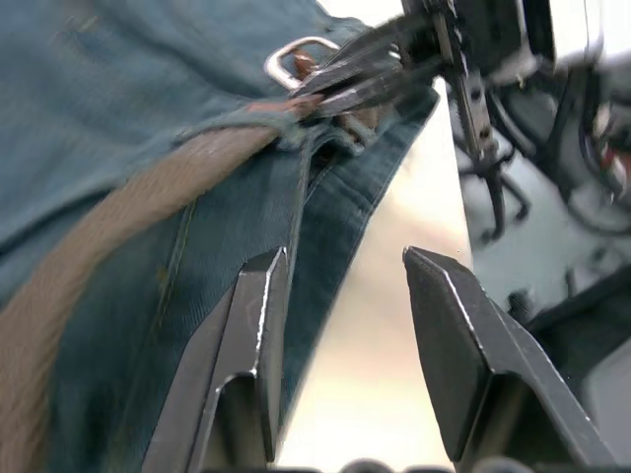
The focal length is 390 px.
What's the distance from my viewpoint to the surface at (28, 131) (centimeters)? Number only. 16.9
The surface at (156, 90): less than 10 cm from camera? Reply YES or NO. NO.
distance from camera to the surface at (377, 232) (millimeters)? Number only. 261
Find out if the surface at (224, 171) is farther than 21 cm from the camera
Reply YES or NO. NO.
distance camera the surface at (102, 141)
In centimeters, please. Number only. 18.3
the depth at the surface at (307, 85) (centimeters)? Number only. 17.0
